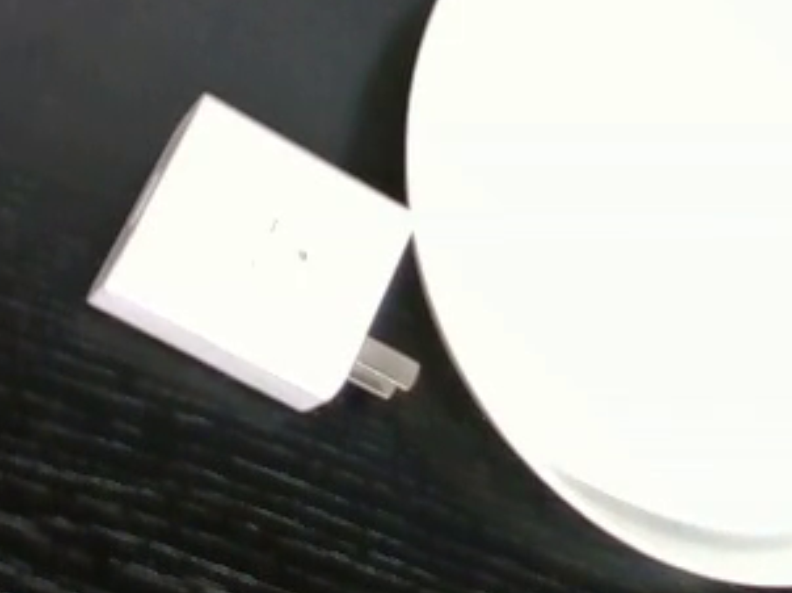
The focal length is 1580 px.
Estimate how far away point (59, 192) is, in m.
0.35
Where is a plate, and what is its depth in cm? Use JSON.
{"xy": [730, 177], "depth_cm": 42.2}
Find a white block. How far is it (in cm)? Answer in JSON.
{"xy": [258, 255], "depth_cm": 33.4}
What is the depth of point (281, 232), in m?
0.34
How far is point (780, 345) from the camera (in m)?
0.42
